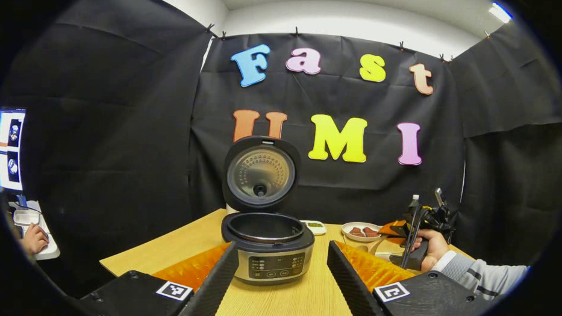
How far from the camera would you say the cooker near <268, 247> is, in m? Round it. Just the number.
0.33

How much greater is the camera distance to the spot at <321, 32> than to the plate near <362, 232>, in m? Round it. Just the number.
0.44

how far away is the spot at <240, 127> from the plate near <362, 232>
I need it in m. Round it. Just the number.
0.84

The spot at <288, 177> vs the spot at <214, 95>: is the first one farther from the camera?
nope

